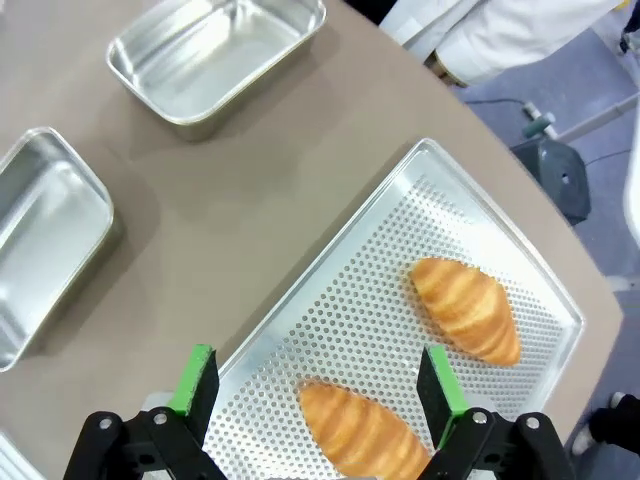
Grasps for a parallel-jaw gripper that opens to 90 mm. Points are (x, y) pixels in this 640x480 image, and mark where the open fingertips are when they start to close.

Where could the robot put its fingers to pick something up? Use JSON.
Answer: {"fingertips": [[467, 361], [477, 266]]}

